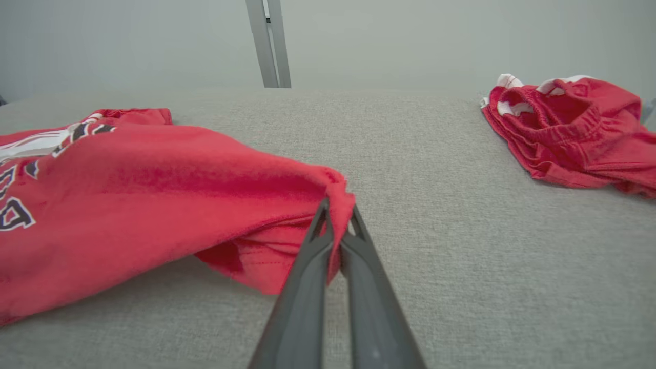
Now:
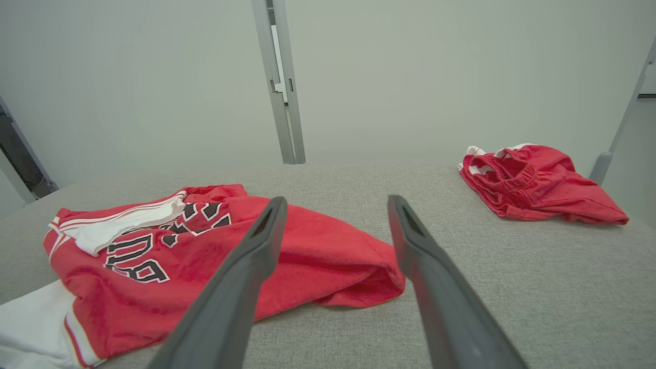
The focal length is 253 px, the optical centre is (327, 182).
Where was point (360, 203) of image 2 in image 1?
[339, 145]
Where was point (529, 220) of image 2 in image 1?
[574, 186]
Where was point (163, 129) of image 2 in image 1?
[116, 38]
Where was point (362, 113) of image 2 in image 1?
[363, 26]
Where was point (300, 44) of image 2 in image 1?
out of view
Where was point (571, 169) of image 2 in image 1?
[637, 119]
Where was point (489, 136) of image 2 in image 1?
[517, 69]
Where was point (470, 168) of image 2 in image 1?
[499, 105]
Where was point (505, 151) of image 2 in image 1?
[555, 84]
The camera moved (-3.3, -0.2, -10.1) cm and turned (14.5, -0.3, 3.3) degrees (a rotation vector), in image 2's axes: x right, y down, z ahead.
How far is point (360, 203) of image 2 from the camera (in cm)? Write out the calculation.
Same point in image 1: (339, 145)
Lens distortion: small
Corrected for the turn = (339, 145) rotated by (-14.5, 0.3, -3.3) degrees = (340, 209)
Parallax in x = 340 − 360 = -20 px
Pixels from centre = 340 − 327 = 13 px
Depth = (focal length × move right − pixels from centre × move ahead) ÷ parallax = (253 × (-3.3) − 13 × (-10.1)) ÷ (-20) = (-834.9 − (-131.3)) ÷ (-20) = -703.6 ÷ (-20) = 35.2 cm
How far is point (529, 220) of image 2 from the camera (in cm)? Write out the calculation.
Same point in image 1: (574, 186)
Lens distortion: too large to triangulate
Estimated depth ≈ 30.1 cm
